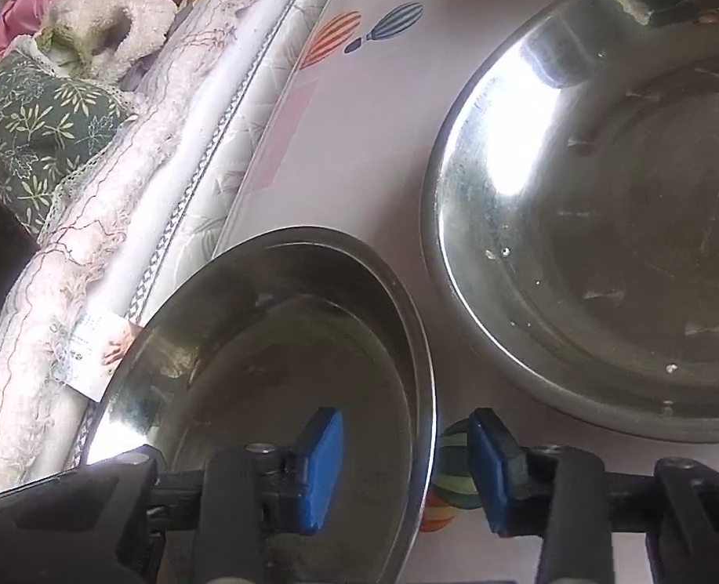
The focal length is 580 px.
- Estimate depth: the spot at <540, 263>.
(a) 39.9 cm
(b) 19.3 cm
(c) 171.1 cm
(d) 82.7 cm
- (b) 19.3 cm
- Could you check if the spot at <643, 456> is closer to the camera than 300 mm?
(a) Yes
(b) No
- (a) Yes
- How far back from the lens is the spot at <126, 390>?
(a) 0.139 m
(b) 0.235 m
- (b) 0.235 m
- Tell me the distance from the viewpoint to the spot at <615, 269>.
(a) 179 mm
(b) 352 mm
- (a) 179 mm
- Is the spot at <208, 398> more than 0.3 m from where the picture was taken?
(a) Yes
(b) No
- (b) No
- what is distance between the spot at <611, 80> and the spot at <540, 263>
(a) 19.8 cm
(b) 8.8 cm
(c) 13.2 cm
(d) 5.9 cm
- (b) 8.8 cm
